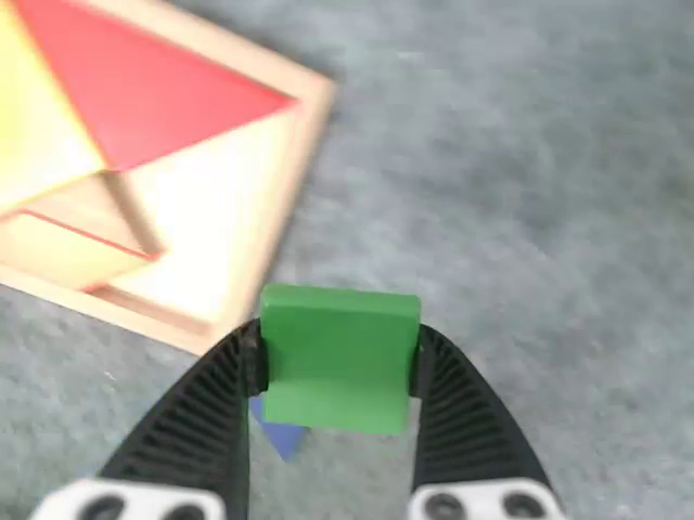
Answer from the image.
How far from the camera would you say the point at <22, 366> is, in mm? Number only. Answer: 219
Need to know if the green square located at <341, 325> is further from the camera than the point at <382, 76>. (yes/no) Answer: No.
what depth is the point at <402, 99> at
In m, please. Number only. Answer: 0.174
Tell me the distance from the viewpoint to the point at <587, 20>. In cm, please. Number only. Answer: 16.4
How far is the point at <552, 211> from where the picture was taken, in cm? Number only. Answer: 19.0
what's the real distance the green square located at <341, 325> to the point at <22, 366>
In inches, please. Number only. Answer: 7.0
